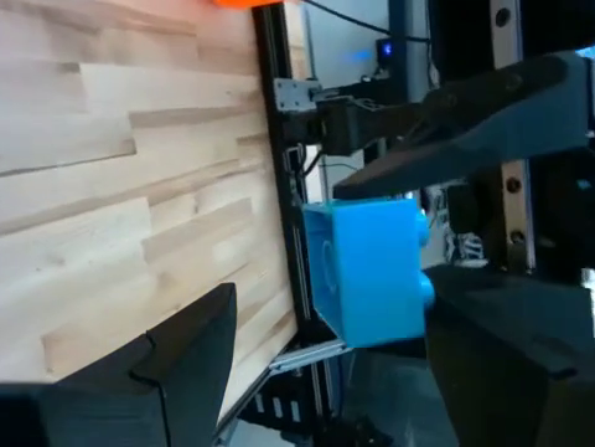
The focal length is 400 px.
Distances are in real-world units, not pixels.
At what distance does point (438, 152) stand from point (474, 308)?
1.99 inches

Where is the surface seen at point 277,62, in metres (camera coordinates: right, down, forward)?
(-0.033, -0.259, 0.649)

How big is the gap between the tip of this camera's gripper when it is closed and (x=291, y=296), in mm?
625

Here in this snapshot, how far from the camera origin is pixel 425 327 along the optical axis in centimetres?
9.9

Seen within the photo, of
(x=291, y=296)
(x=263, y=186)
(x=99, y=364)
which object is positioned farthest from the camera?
(x=291, y=296)

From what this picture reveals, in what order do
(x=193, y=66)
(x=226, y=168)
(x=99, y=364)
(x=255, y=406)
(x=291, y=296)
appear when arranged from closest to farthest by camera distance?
(x=99, y=364)
(x=193, y=66)
(x=226, y=168)
(x=291, y=296)
(x=255, y=406)

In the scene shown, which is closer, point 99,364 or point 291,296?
point 99,364

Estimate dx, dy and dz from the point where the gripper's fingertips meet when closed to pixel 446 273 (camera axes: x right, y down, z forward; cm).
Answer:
(4.8, -0.1, 4.1)

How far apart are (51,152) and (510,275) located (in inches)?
13.76

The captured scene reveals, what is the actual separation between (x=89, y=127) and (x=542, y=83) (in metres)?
0.363

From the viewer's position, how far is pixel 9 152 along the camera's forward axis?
0.996 feet

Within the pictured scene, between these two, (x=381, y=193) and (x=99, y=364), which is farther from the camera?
(x=381, y=193)

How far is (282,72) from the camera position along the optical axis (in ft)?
2.165

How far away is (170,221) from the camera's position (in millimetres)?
457

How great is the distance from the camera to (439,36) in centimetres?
16.8

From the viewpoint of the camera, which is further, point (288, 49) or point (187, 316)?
point (288, 49)

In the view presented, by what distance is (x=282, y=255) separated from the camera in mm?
692

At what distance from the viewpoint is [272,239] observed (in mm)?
661

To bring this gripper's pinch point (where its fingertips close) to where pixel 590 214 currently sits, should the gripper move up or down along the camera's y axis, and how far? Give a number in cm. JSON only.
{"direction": "up", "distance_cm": 2.3}

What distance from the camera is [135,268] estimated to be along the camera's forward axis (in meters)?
0.411

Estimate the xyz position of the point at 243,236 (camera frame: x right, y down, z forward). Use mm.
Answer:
(-79, 19, 590)

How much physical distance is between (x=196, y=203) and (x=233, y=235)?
89 millimetres

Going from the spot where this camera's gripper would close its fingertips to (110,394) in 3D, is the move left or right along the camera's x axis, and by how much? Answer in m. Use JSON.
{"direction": "left", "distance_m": 0.030}

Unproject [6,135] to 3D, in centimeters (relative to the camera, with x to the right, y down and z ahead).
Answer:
(-22.3, -6.7, 30.2)

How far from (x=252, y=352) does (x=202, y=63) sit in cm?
41.4

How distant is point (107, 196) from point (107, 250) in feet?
0.168

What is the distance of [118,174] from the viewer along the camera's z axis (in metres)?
0.393
